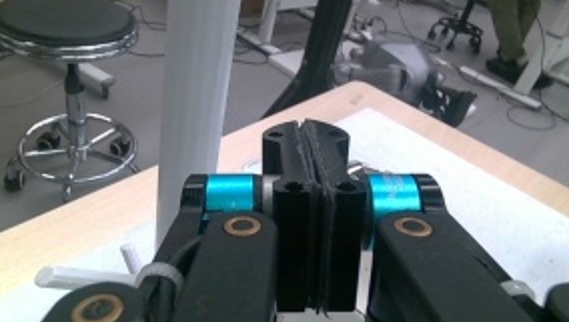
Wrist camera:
- Tell me how far into the scene the point at (529, 123) sits, measured from the camera.
- 2536 mm.
- Tell me the distance from the viewpoint to the point at (513, 31).
- 2926 mm.
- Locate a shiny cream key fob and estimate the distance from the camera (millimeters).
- The camera can't see the shiny cream key fob from here.
- Can you see the tall upright post? (Y/N)
- Y.
